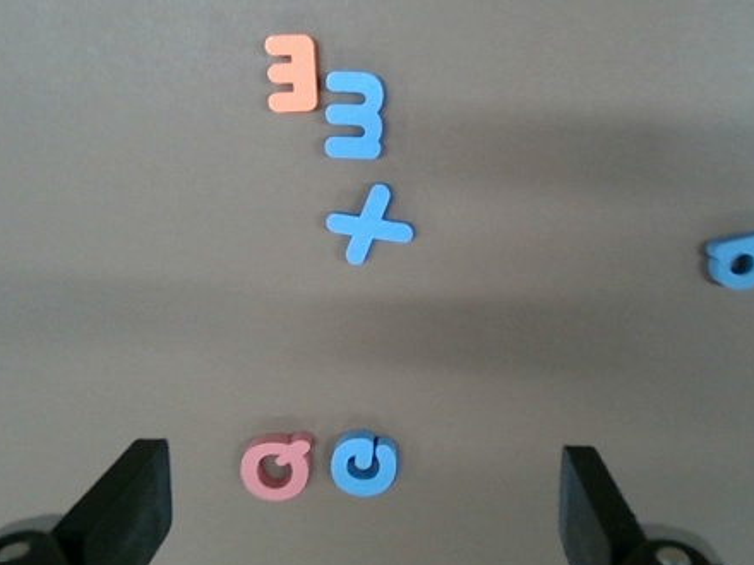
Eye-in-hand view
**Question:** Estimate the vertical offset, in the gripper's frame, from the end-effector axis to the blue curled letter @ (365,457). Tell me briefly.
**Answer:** It's 2.5 inches down in the gripper's frame.

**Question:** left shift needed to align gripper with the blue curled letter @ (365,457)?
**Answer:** yes

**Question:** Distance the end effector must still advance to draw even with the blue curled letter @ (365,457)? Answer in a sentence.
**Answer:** In the gripper's forward direction, the gap from the tips to the blue curled letter @ (365,457) measures 6.0 inches.

